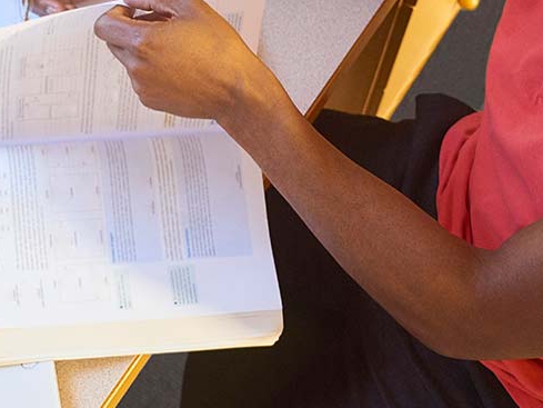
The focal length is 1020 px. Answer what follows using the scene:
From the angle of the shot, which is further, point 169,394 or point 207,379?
point 169,394

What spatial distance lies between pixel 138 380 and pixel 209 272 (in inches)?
33.6

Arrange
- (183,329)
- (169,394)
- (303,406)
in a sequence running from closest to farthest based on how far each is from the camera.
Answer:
(183,329)
(303,406)
(169,394)

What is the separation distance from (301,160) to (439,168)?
345 millimetres

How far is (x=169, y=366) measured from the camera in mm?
1759

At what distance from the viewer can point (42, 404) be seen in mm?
893

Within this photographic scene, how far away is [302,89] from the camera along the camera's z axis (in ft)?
3.58

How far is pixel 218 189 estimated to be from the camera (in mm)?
1000

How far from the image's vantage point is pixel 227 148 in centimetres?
102

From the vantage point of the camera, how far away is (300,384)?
3.87 ft

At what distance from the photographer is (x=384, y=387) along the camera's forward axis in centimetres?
115

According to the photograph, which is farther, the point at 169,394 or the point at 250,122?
the point at 169,394

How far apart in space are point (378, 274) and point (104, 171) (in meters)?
0.28

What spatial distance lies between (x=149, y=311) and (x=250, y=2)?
13.0 inches

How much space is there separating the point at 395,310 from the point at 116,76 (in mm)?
349

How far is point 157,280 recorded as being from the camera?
0.94 metres

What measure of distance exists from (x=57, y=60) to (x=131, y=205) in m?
0.16

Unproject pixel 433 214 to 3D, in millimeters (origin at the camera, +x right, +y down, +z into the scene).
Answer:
(190, 10, 1230)

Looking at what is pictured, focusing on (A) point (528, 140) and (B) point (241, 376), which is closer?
(A) point (528, 140)

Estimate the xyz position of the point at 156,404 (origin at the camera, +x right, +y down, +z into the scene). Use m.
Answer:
(-0.20, 0.33, 1.73)

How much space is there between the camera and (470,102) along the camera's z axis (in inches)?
81.7

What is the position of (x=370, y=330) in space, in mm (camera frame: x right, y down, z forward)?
(110, 142, 1190)

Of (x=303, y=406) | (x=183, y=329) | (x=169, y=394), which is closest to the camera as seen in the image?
(x=183, y=329)
